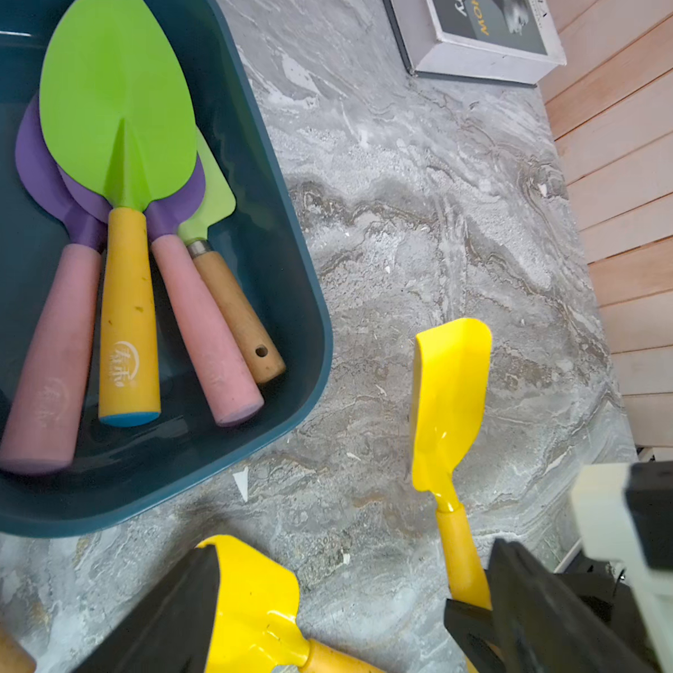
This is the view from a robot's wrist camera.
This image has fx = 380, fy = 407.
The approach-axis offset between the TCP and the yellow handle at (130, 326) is ten centimetres.
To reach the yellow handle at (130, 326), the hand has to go left.
